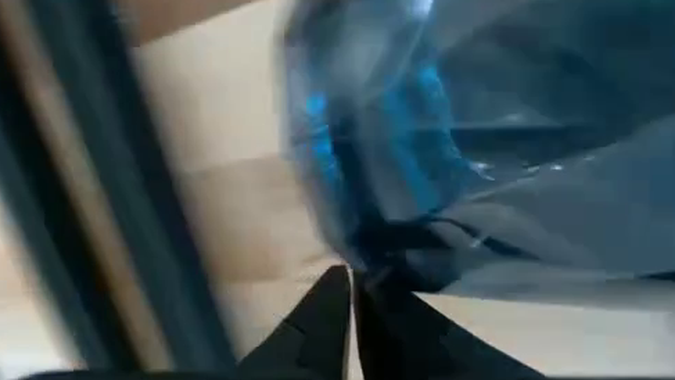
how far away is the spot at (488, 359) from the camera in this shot ~6.4 cm
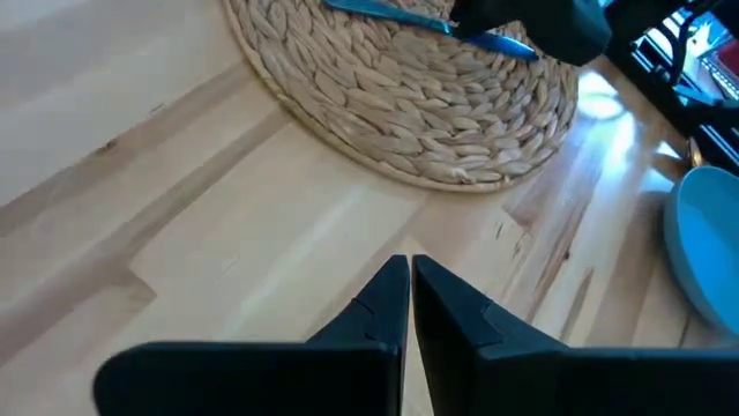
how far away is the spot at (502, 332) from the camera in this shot ~6.3 cm
